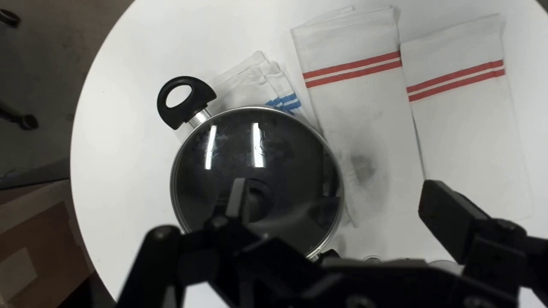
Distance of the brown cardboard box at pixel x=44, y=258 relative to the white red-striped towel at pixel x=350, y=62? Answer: It's about 83.6 cm.
